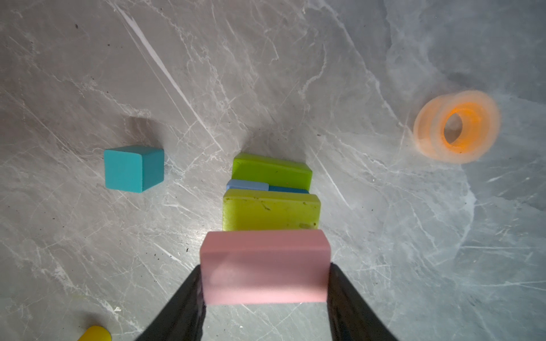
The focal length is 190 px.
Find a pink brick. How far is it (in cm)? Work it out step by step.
Pixel: (258, 266)
Endpoints: (201, 268), (329, 265)
Apparent size = √((329 − 201)² + (268 − 265)²) = 128 px
Physical size ≈ 5.9 cm
Distance from the camera = focal length × physical size / apparent size = 190 × 5.9 / 128 = 8.8 cm
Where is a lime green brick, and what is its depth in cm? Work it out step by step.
Pixel: (283, 173)
Endpoints: (233, 165), (311, 178)
Apparent size = √((311 − 233)² + (178 − 165)²) = 79 px
Physical size ≈ 6.0 cm
Distance from the camera = focal length × physical size / apparent size = 190 × 6.0 / 79 = 14.4 cm
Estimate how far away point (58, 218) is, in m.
0.19
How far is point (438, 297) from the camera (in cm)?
19.3
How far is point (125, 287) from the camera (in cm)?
20.4
